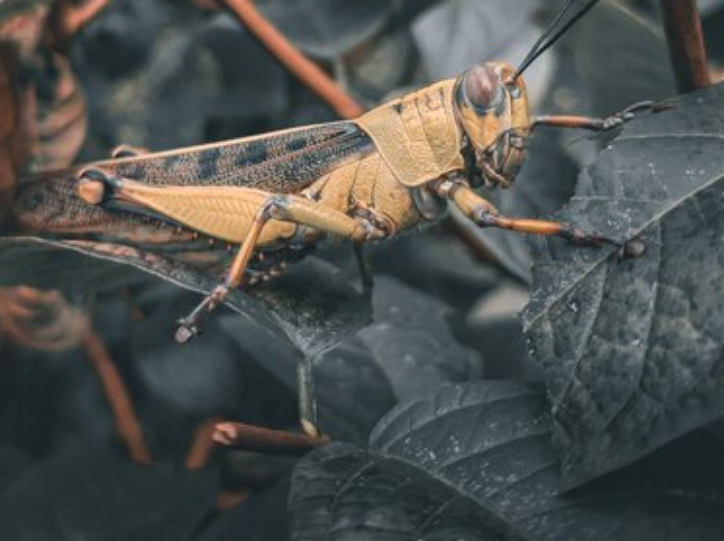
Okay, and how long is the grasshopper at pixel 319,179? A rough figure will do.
Approximately 78mm

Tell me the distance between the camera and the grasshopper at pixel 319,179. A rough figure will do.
Approximately 183mm

